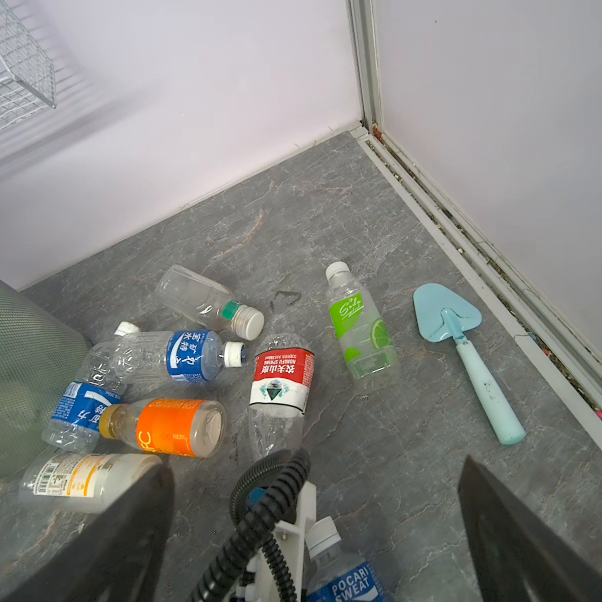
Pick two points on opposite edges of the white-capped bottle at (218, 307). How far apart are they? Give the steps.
Real span ≈ 16.8 cm
Endpoints: (160, 280), (262, 328)
Span in pixels = √((262 − 160)² + (328 − 280)²) = 113 px
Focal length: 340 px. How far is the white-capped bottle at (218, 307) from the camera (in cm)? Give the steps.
Distance from the camera = focal length × real span ÷ span in pixels = 340 × 16.8 ÷ 113 = 50.5 cm
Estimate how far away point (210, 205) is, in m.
0.660
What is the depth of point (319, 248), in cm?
53.8
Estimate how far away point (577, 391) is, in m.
0.370
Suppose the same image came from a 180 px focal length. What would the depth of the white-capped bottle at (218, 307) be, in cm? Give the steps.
Distance from the camera = focal length × real span ÷ span in pixels = 180 × 16.8 ÷ 113 = 26.8 cm
